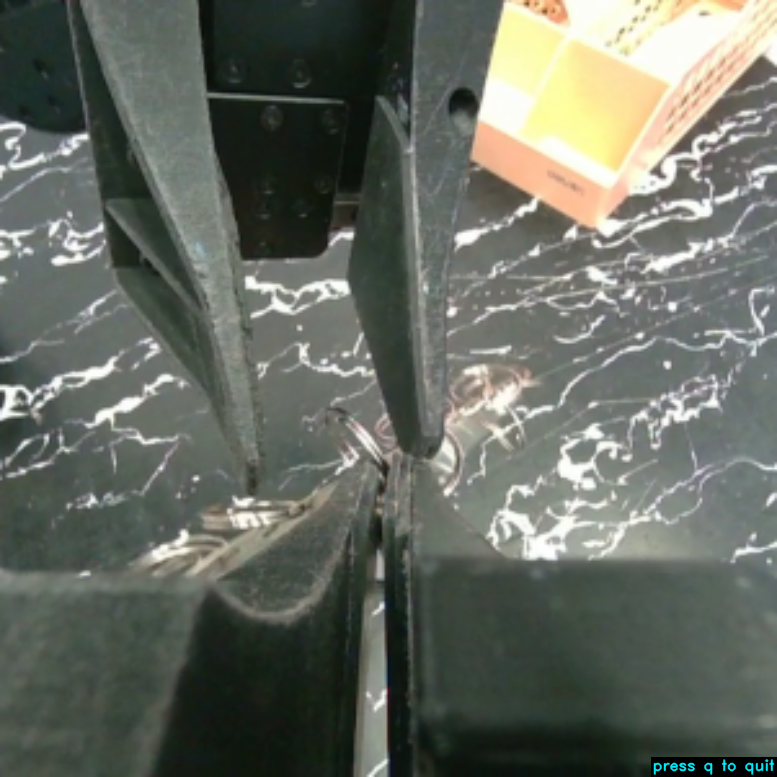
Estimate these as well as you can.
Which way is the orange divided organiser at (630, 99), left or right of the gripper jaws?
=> It's right for the orange divided organiser at (630, 99).
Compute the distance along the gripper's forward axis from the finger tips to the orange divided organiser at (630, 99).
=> 35.4 centimetres in the pointing direction.
